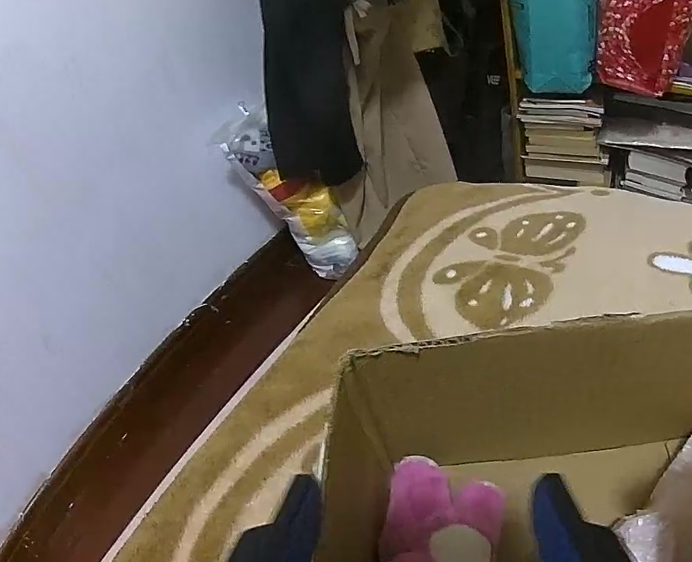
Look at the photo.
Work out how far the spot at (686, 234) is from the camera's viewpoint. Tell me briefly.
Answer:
Approximately 0.382 m.
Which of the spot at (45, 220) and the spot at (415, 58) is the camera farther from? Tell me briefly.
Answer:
The spot at (415, 58) is more distant.
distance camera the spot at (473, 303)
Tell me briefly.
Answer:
About 0.387 m from the camera.
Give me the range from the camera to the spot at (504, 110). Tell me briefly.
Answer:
It's about 1.051 m away.
